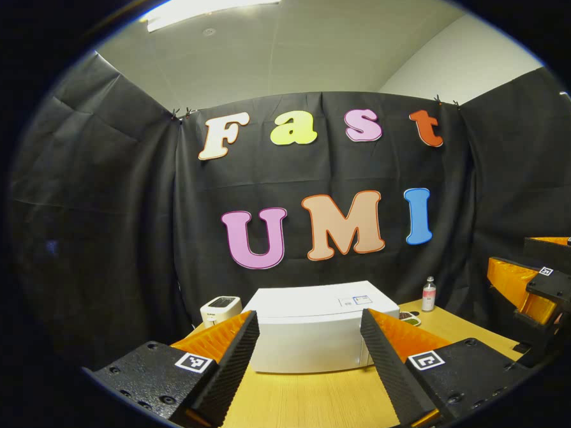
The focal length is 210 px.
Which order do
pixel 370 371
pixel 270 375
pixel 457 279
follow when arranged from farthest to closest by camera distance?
pixel 457 279 > pixel 270 375 > pixel 370 371

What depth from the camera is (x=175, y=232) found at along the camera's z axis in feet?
2.946

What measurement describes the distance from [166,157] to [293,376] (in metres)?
1.169

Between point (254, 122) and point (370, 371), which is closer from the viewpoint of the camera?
point (370, 371)

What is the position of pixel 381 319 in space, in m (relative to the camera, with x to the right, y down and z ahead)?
(0.066, 0.085, 0.114)

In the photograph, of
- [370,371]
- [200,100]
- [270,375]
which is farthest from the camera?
[200,100]

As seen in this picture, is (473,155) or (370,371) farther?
(473,155)

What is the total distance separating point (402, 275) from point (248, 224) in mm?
737

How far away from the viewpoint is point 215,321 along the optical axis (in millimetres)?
612

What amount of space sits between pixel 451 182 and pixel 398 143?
13.87 inches

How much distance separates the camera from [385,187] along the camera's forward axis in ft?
2.669

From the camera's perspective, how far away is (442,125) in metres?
0.804

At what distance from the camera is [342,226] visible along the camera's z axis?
2.663 feet

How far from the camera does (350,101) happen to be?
87.9 centimetres

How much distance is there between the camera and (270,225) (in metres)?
0.853

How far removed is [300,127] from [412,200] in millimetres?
646

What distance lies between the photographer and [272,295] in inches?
22.70

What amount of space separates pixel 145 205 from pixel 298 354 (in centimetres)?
86.8

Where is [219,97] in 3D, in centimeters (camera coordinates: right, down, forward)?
(-79.1, -148.7, 187.5)

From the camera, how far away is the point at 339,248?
806 millimetres

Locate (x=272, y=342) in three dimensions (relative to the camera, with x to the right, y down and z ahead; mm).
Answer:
(-41, 345, 398)

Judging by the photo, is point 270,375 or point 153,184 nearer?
point 270,375

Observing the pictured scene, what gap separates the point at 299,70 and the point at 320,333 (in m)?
2.400
